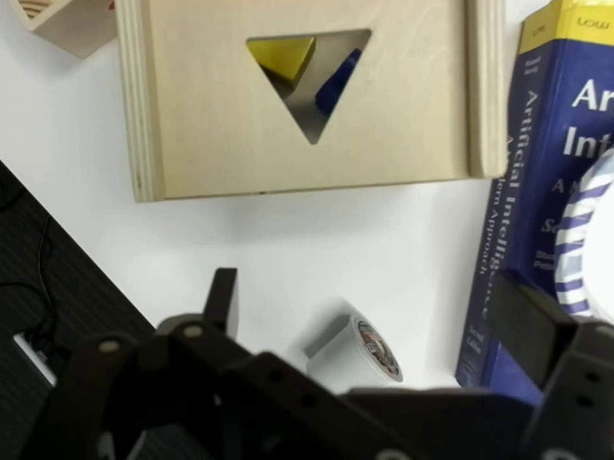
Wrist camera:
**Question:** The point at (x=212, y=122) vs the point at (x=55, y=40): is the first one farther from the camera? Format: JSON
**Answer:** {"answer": false}

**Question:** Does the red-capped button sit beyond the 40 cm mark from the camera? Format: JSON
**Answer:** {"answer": null}

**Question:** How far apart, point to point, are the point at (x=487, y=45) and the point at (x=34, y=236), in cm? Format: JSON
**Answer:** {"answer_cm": 121.9}

